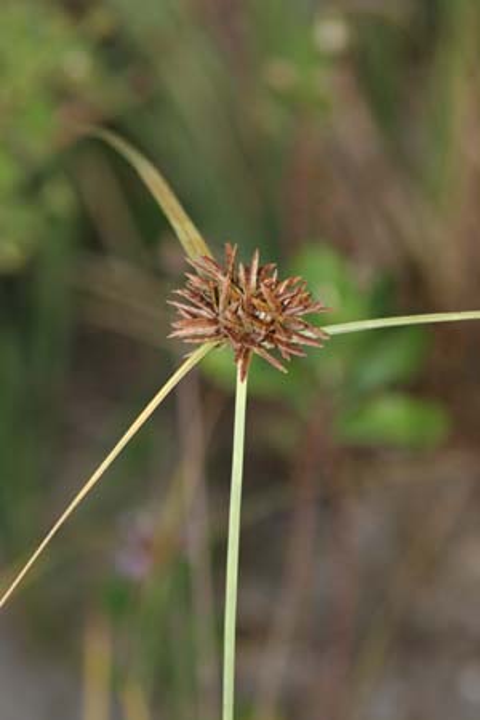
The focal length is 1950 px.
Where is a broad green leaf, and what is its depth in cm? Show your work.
Location: (159, 192)
Endpoints: (103, 128), (207, 255)
Apparent size = √((207 - 103)² + (255 - 128)²) = 164 px
Real size ≈ 2.6 cm
Depth = focal length × real size / apparent size = 1950 × 2.6 / 164 = 30.9 cm
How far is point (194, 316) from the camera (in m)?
0.237
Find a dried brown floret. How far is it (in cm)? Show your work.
Location: (247, 309)
Endpoints: (176, 290), (327, 333)
Apparent size = √((327 - 176)² + (333 - 290)²) = 157 px
Real size ≈ 1.9 cm
Depth = focal length × real size / apparent size = 1950 × 1.9 / 157 = 23.6 cm
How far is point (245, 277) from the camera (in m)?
0.237
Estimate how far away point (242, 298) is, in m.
0.235
